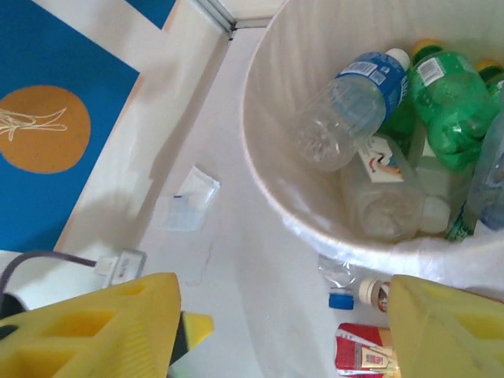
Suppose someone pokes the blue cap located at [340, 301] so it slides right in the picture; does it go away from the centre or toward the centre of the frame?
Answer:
away from the centre
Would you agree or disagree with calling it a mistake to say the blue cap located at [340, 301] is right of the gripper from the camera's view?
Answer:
disagree
